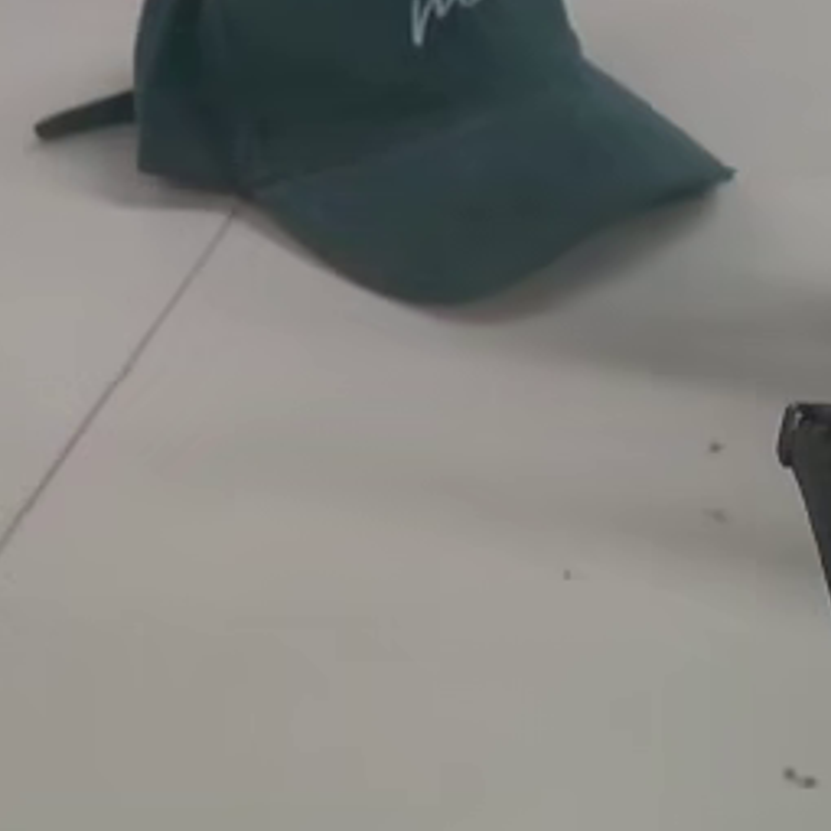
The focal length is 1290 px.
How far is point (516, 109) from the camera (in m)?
0.473
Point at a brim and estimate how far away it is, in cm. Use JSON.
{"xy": [448, 216], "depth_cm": 45.1}
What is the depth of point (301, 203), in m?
0.483
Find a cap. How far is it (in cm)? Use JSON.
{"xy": [360, 60], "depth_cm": 47.7}
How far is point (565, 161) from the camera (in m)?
0.456
